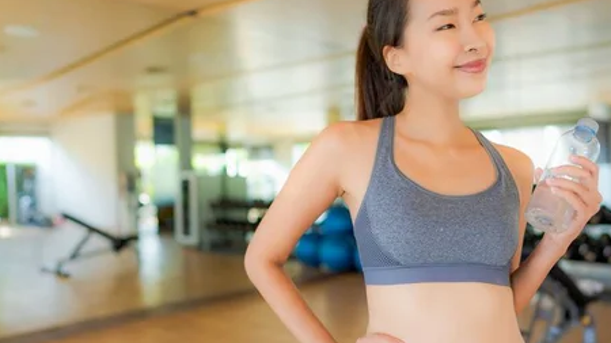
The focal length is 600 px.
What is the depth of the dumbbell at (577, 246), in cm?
577.7
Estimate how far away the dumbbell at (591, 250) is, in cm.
569.9
